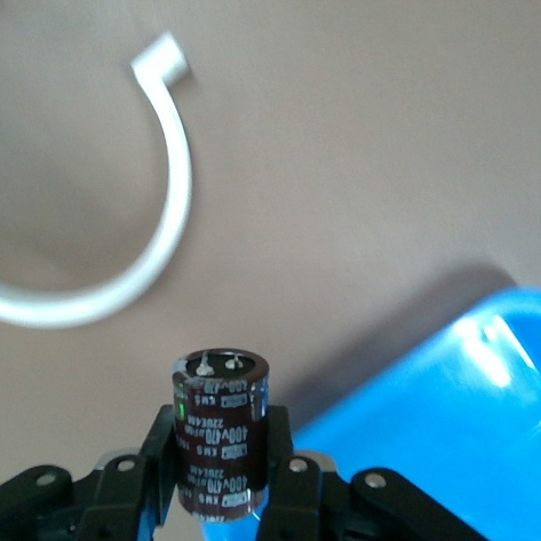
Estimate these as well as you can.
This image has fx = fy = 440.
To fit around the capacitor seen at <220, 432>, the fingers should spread 2.9 cm.
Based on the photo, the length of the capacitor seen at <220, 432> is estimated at 5.4 cm.
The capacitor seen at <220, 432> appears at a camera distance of 13.3 cm.
